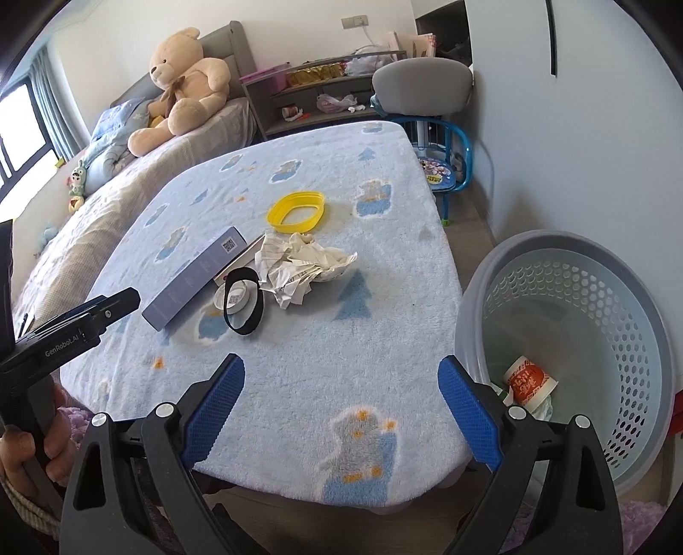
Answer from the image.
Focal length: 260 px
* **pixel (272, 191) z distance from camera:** 0.40 meters
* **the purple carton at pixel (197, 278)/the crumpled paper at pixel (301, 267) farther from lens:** the purple carton
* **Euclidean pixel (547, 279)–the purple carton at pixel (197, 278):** 0.40 meters
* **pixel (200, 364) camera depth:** 0.22 meters
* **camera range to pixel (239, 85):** 1.23 meters
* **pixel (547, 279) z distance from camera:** 0.24 meters
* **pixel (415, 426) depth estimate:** 0.16 meters
